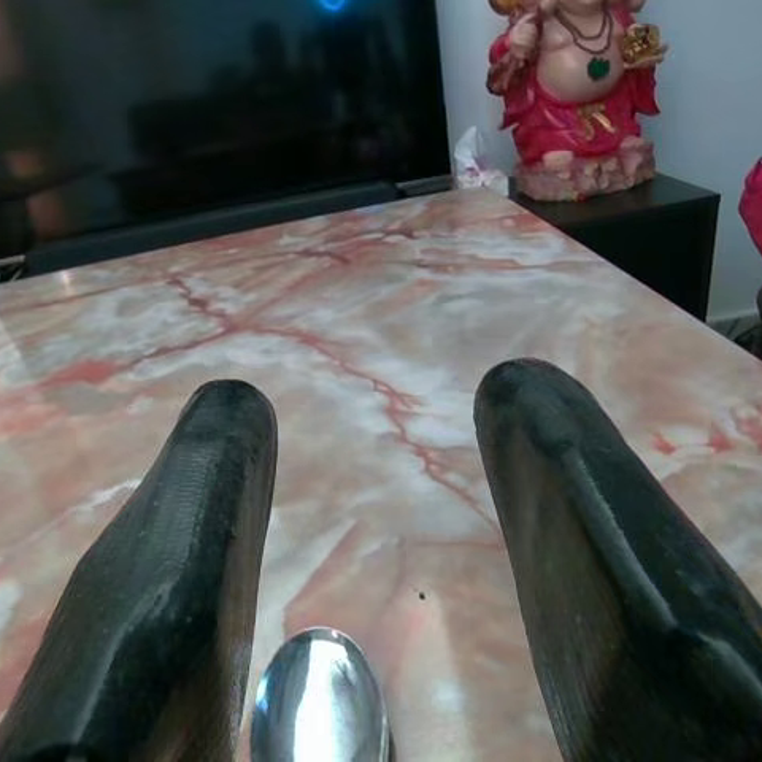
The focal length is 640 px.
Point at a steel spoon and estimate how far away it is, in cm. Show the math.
Location: (318, 699)
Endpoints: (257, 694), (381, 694)
Size in the image = 381 - 257 = 124 px
Real size: about 3.6 cm
Distance = focal length * real size / size in the image = 640 * 3.6 / 124 = 18.6 cm
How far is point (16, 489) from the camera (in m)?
0.347
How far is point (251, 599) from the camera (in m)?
0.084
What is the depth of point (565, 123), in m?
1.169
